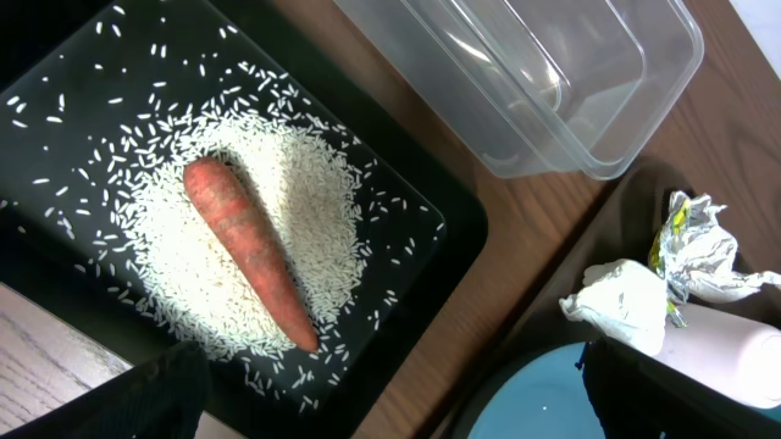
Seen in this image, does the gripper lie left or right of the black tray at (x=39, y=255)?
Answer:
Right
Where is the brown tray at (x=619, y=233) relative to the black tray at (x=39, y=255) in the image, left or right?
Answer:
Right
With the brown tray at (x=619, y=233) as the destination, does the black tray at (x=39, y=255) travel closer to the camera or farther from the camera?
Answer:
Farther
